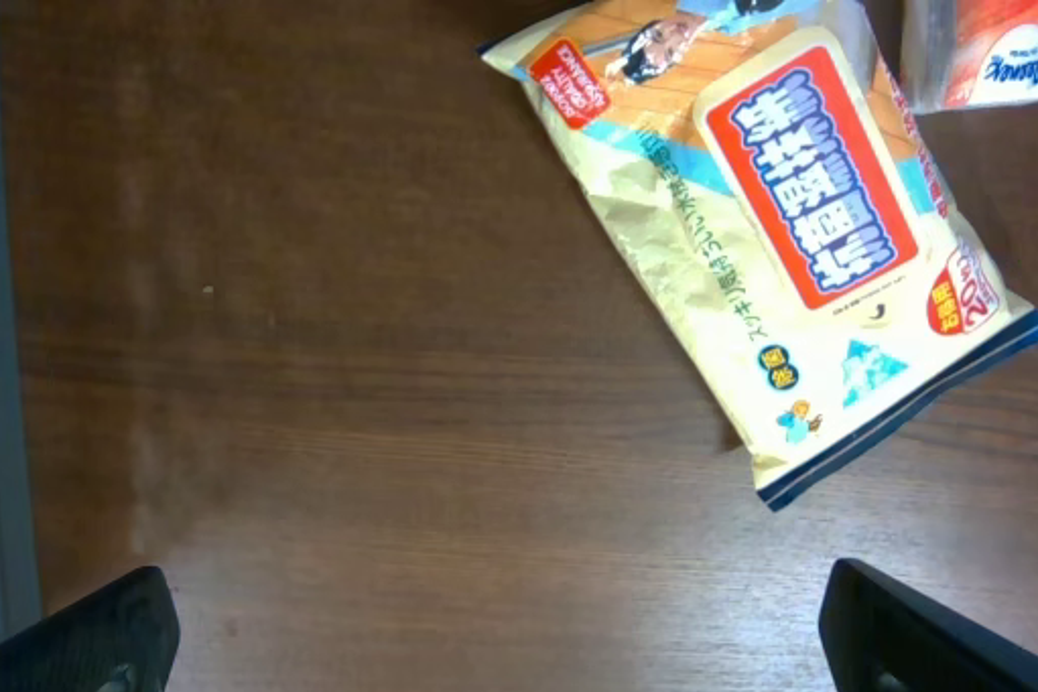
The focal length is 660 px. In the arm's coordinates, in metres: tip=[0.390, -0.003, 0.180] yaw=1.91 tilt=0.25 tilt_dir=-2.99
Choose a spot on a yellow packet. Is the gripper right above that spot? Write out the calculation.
Yellow packet: pixel (720, 108)
Going straight down, the gripper lands at: (481, 353)
Error right in the image ≈ 0.085 m
Error up in the image ≈ 0.095 m
Image right, in the arm's axes = (cos(yaw), sin(yaw)) = (cos(1.91), sin(1.91)) = (-0.333, 0.943)
Image up, in the arm's axes = (-sin(yaw), cos(yaw)) = (-0.943, -0.333)
Move = error right × image right + error up × image up = 0.085 × (-0.333, 0.943) + 0.095 × (-0.943, -0.333) = (-0.118, 0.049) m
Target = tip + move = (0.390, -0.003) + (-0.118, 0.049) = (0.272, 0.046) m
Distance to move = √((-0.118)² + 0.049²) = 0.128 m
Lined up (within 0.02 m)? 0.128 ≥ 0.02, so no
